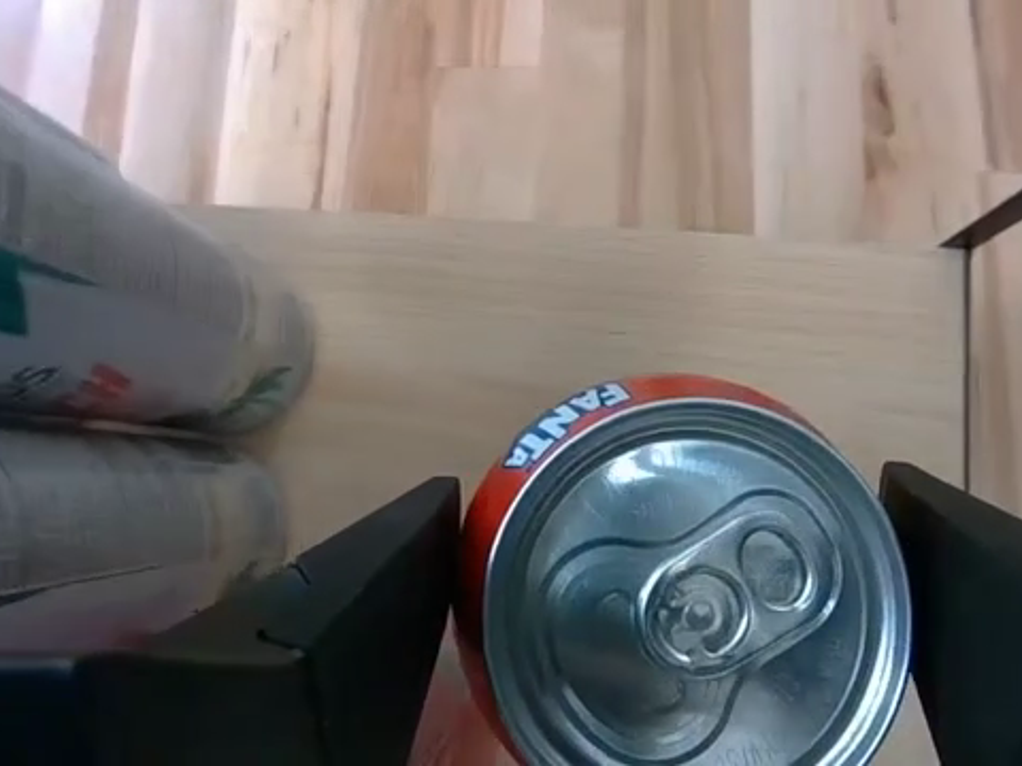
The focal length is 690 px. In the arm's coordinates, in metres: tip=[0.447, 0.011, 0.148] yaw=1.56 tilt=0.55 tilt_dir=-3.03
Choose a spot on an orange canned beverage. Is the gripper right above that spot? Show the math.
Orange canned beverage: pixel (684, 575)
Spot straight below the gripper: (640, 508)
Offset right in the picture ≈ 0.005 m
Offset up in the picture ≈ -0.010 m
Picture right, in the arm's axes = (cos(yaw), sin(yaw)) = (cos(1.56), sin(1.56)) = (0.011, 1.000)
Picture up, in the arm's axes = (-sin(yaw), cos(yaw)) = (-1.000, 0.011)
Move = offset right × picture right + offset up × picture up = 0.005 × (0.011, 1.000) + (-0.010) × (-1.000, 0.011) = (0.010, 0.005) m
New position = tip + move = (0.447, 0.011) + (0.010, 0.005) = (0.457, 0.016) m
Length of the move = √(0.010² + 0.005²) = 0.011 m
Lined up (within 0.02 m)? 0.011 < 0.02, so yes
